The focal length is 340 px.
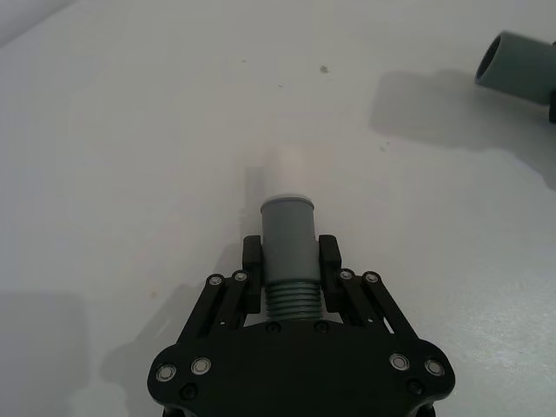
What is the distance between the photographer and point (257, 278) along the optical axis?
140mm

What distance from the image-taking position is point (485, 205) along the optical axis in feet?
0.540

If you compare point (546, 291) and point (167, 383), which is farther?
point (546, 291)

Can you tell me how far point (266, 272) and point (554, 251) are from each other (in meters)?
0.135

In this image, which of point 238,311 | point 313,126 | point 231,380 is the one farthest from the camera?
point 313,126

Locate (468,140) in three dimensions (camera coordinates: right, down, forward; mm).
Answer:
(101, -37, 179)

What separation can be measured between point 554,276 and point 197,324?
15.8 centimetres

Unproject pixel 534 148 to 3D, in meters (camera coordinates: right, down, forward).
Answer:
(0.137, -0.033, 0.180)

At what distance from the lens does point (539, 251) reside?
6.20 inches

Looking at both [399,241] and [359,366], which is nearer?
[359,366]

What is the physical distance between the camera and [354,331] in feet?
0.343

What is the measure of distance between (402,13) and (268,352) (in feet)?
0.722

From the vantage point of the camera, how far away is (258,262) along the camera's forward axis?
14.2 cm

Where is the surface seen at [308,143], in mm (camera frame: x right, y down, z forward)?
(16, -34, 173)

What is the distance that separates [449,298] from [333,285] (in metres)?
0.053

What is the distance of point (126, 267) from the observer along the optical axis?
15.1 cm

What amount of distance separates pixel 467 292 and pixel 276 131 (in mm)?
117

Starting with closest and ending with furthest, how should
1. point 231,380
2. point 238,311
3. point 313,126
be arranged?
point 231,380 < point 238,311 < point 313,126

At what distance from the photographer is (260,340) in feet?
0.332

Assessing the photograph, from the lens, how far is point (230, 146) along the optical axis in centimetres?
17.7

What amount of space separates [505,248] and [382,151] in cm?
7.2

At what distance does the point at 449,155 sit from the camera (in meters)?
0.174
